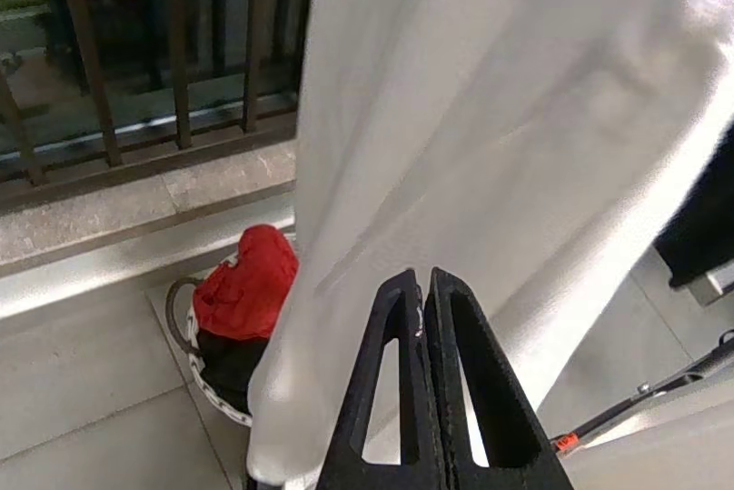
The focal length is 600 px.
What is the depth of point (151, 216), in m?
1.053
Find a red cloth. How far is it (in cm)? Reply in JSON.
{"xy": [237, 300], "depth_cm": 94.0}
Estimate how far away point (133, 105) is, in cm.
100.8
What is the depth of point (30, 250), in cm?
98.1
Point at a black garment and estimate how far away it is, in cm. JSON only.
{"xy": [229, 355], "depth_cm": 93.5}
